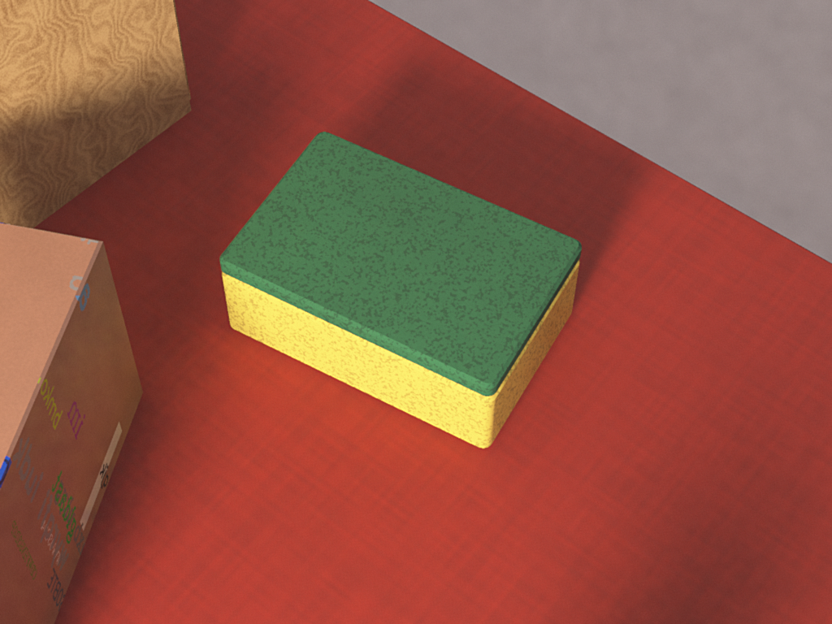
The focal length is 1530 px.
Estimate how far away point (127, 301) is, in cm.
46.3
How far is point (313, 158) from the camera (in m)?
0.450
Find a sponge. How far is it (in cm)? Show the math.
Position in the image: (401, 286)
Opposite edges: (255, 212), (546, 352)
Apparent span = sqrt((546 - 255)^2 + (352 - 212)^2) = 323 px
Actual span ≈ 9.3 cm
Distance = focal length * actual span / apparent span = 1530 * 9.3 / 323 = 44.1 cm
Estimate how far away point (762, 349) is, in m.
0.454
